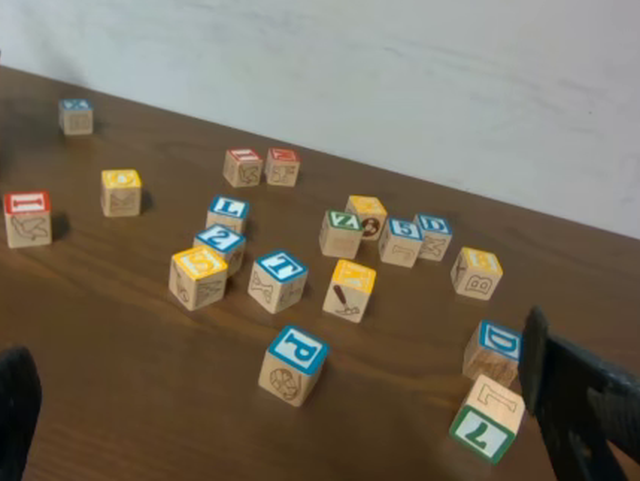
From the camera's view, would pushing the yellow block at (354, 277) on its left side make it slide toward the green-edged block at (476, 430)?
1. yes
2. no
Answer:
1.
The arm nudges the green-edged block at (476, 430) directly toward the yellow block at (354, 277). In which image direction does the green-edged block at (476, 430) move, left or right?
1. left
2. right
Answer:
1.
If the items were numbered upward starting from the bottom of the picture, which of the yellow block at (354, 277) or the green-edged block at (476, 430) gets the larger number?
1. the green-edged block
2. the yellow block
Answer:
2.
